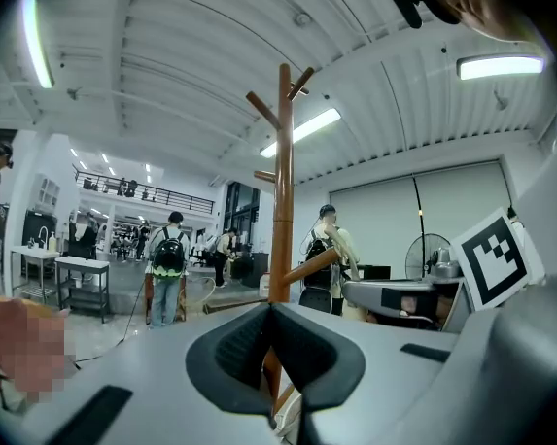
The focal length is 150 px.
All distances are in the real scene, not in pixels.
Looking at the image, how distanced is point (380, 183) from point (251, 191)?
393.7 cm

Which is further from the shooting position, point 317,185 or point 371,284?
point 317,185

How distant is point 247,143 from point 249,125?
12.38 inches

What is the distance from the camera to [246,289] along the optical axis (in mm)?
3651

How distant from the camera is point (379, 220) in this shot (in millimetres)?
2960

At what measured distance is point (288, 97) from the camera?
1.093 feet

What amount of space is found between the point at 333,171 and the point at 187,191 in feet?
14.772

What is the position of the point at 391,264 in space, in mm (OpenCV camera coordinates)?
(2406, 860, 2640)

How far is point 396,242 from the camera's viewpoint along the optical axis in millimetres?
2658

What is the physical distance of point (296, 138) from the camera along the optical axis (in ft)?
6.560

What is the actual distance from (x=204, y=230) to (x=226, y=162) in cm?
259.4

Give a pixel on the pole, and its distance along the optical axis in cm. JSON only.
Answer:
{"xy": [283, 179], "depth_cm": 27.4}

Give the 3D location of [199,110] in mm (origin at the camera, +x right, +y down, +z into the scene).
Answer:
(-1229, -1832, 1876)

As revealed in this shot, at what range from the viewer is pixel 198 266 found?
4.527 metres

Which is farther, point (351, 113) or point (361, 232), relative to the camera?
point (361, 232)

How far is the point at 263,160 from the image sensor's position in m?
3.321

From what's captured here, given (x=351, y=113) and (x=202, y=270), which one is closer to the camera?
(x=351, y=113)

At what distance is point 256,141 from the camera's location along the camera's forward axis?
2.634 meters
